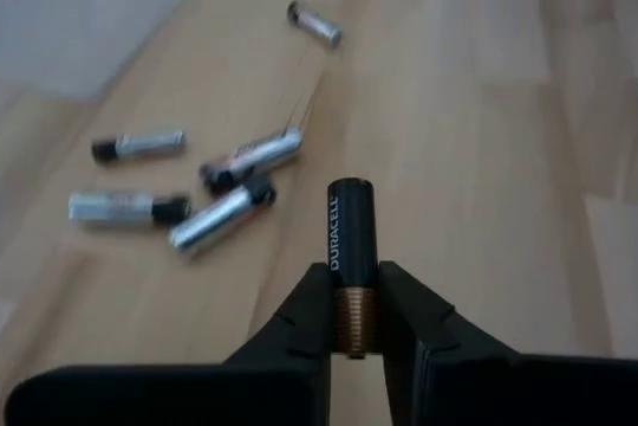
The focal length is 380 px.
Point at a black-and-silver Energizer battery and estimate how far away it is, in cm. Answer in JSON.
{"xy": [272, 149], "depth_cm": 18.4}
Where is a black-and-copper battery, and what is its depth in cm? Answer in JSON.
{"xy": [353, 256], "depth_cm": 10.2}
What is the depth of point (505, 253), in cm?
16.7
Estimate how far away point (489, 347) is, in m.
0.062
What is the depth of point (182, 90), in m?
0.217
